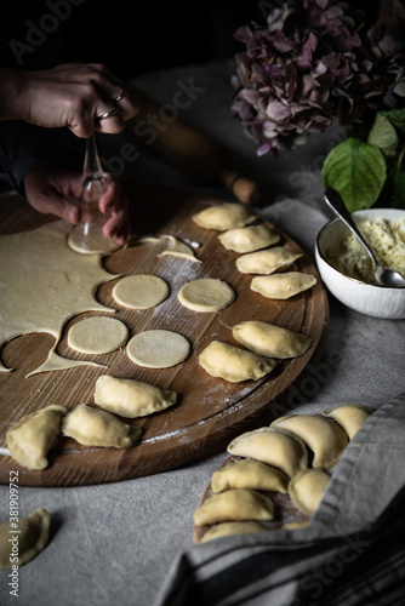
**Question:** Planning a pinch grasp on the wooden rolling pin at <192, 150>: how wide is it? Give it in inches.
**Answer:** About 2.2 in, judging by the image.

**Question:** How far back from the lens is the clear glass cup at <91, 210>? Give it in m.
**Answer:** Its depth is about 1.014 m.

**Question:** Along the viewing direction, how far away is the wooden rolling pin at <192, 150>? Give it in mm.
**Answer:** 1187 mm or so.

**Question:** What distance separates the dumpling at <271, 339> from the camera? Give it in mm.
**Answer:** The camera is 873 mm from the dumpling at <271, 339>.

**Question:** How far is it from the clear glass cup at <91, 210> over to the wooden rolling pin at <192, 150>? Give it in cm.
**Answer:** Approximately 22.5 cm.

